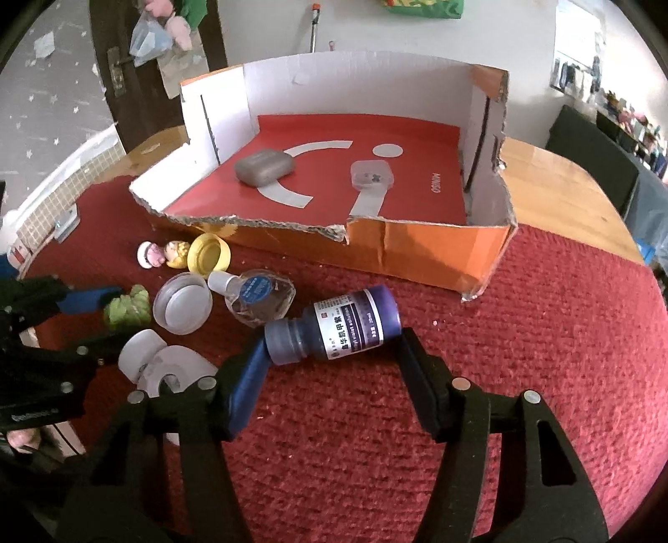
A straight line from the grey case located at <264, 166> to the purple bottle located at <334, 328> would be 16.7 cm long.
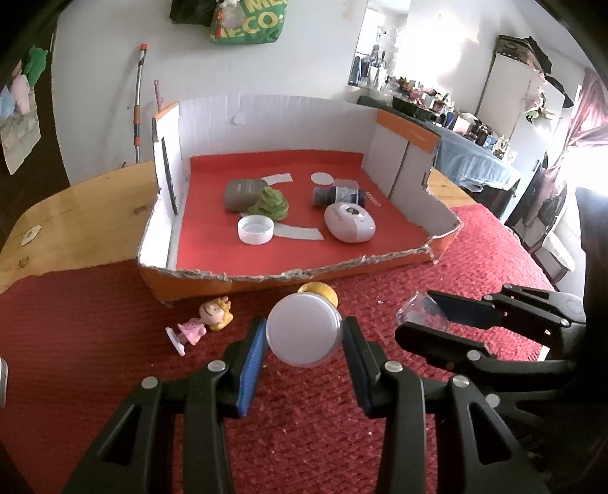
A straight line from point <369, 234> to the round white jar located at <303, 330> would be 13.7 cm long.
